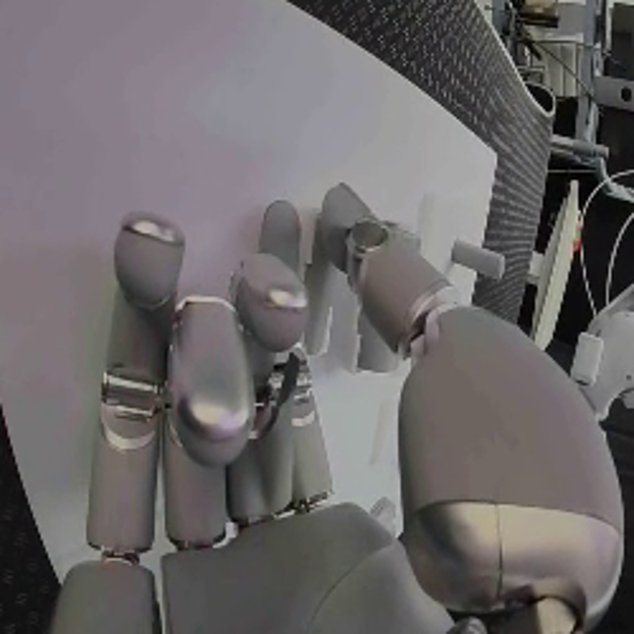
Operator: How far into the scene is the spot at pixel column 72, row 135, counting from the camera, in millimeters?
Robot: 75 millimeters
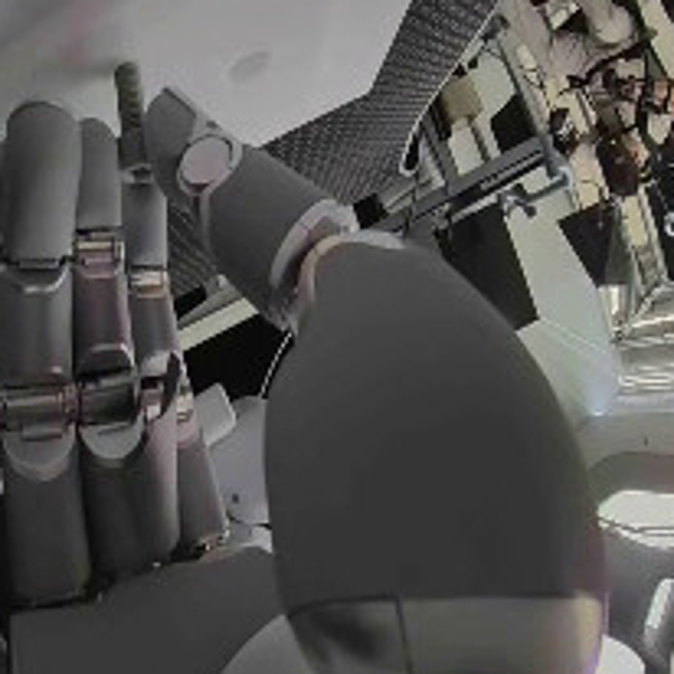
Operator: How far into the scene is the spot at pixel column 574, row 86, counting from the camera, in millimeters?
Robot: 2202 millimeters
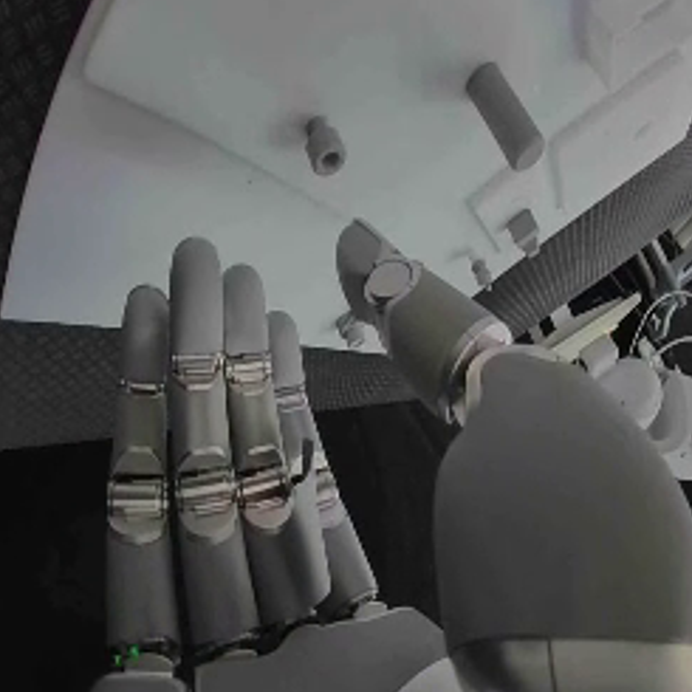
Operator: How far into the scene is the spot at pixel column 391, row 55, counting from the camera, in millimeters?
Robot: 119 millimeters
